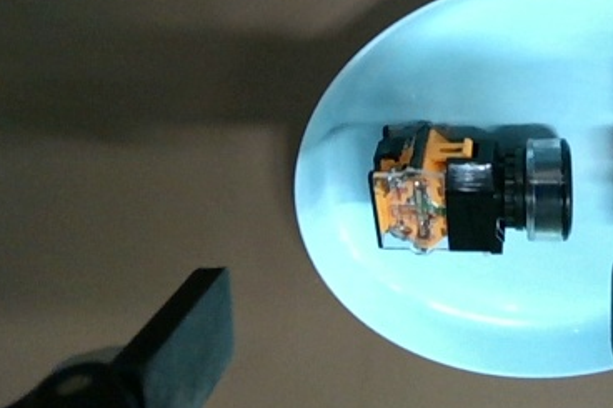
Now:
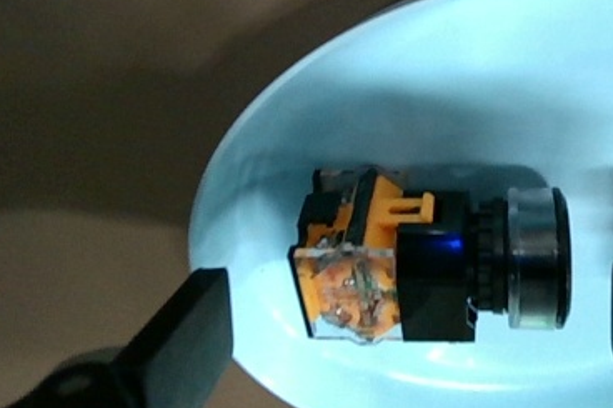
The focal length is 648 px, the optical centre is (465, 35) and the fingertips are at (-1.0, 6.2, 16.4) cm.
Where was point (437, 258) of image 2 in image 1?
[475, 184]
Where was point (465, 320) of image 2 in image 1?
[495, 234]
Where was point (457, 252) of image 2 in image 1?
[489, 179]
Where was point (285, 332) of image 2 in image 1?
[352, 255]
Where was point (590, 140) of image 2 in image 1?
[588, 104]
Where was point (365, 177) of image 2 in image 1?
[421, 130]
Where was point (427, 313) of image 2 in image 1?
[467, 228]
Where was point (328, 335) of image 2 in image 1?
[393, 246]
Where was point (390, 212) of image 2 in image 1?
[440, 151]
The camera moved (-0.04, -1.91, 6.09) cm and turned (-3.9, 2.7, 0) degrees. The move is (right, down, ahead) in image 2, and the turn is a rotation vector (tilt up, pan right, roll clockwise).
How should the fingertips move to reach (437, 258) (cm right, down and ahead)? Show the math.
Match in image 1: (475, 184)
Lens distortion: small
With the camera's turn undone = (475, 184) rotated by (3.9, -2.7, 0) degrees = (445, 138)
Shift in y = 138 - 258 = -120 px
Pixels from centre = 138 - 35 = 103 px
Depth = (focal length * move down - pixels from centre * move ahead) / shift = (648 * (-1.91) - 103 * 6.09) / (-120) = (-1237.68 - 627.27) / (-120) = -1864.95 / (-120) = 15.5 cm
Right of the camera = (x - centre x) * depth / focal length = (437 - 465) * 15.5 / 648 = -0.7 cm
Down from the camera = (y - centre y) * depth / focal length = (258 - 35) * 15.5 / 648 = 5.3 cm
Offset = (right, down, depth) - fingertips = (-0.7, 5.3, 15.5) - (-1.0, 6.2, 16.4) = (0.3, -0.9, -0.9) cm
Is that point where the fingertips would close? yes
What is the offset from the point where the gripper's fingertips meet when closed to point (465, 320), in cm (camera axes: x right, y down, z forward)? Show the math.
Match in image 1: (495, 234)
Lens distortion: small
With the camera's turn undone = (495, 234) rotated by (3.9, -2.7, 0) degrees = (464, 186)
Shift in y = 186 - 320 = -134 px
Pixels from centre = 186 - 35 = 151 px
Depth = (focal length * move down - pixels from centre * move ahead) / shift = (648 * (-1.91) - 151 * 6.09) / (-134) = (-1237.68 - 919.59) / (-134) = -2157.27 / (-134) = 16.1 cm
Right of the camera = (x - centre x) * depth / focal length = (465 - 465) * 16.1 / 648 = 0.0 cm
Down from the camera = (y - centre y) * depth / focal length = (320 - 35) * 16.1 / 648 = 7.1 cm
Offset = (right, down, depth) - fingertips = (0.0, 7.1, 16.1) - (-1.0, 6.2, 16.4) = (1.0, 0.9, -0.3) cm
Is that point where the fingertips would close? yes
